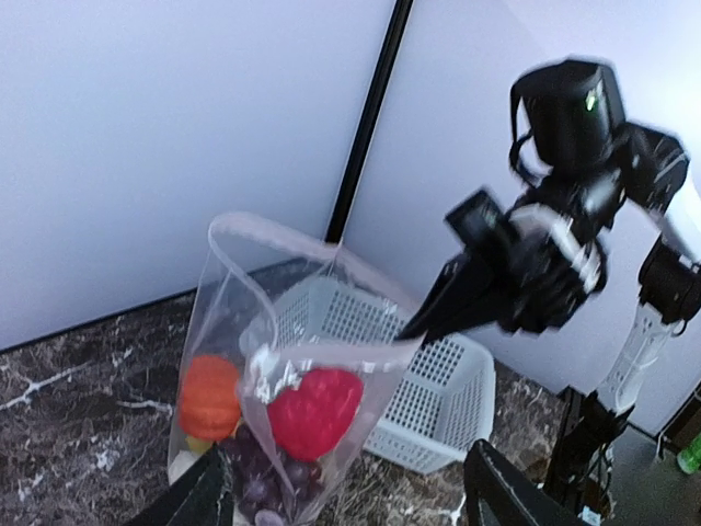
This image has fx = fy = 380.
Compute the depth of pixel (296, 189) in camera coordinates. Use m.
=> 0.84 metres
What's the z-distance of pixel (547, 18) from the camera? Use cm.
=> 60 centimetres
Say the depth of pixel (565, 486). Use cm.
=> 47 centimetres
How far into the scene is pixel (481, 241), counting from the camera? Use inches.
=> 8 inches
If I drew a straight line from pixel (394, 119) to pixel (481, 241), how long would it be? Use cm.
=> 76 centimetres
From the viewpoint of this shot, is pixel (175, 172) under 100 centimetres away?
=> yes
